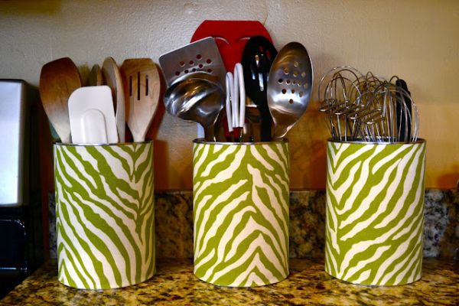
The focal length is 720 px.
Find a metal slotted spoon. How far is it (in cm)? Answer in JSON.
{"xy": [289, 87], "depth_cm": 89.4}
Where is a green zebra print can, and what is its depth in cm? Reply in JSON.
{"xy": [240, 213], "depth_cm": 85.3}
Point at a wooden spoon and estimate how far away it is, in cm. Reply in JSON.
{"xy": [59, 93], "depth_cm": 91.5}
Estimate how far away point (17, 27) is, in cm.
95.8
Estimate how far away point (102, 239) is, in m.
0.858
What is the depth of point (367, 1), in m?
0.965
